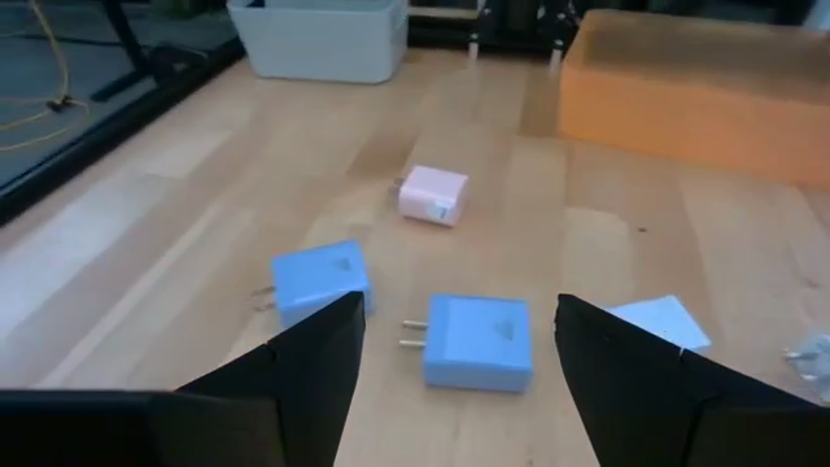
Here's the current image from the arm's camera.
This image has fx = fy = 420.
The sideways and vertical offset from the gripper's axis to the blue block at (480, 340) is 0.022 m to the right and 0.070 m down.
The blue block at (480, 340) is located 0.117 m from the end effector's fingertips.
